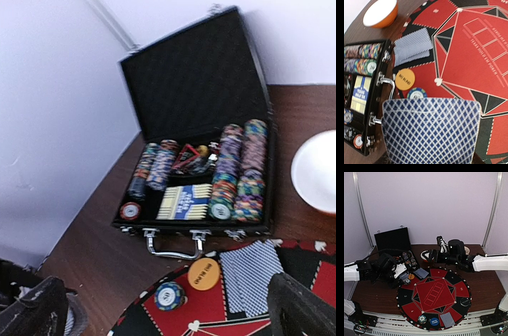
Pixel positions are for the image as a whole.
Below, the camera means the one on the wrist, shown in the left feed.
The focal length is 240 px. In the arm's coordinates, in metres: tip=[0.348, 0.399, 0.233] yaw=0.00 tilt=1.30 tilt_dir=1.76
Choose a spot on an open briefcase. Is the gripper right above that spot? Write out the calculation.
Open briefcase: at (195, 88)
Going straight down, the gripper lands at: (273, 327)
Gap right in the picture: about 0.000 m
Gap up in the picture: about 0.404 m
Picture right, in the arm's axes = (cos(yaw), sin(yaw)) = (cos(0.00), sin(0.00)) = (1.000, 0.000)
Picture up, in the arm's axes = (-sin(yaw), cos(yaw)) = (0.000, 1.000)
Move = gap right * picture right + gap up * picture up = 0.000 * (1.000, 0.000) + 0.404 * (0.000, 1.000) = (0.000, 0.404) m
New position = tip + move = (0.348, 0.399) + (0.000, 0.404) = (0.348, 0.803) m
Length of the move = sqrt(0.000^2 + 0.404^2) = 0.404 m
Lined up (within 0.02 m)? 0.404 >= 0.02, so no
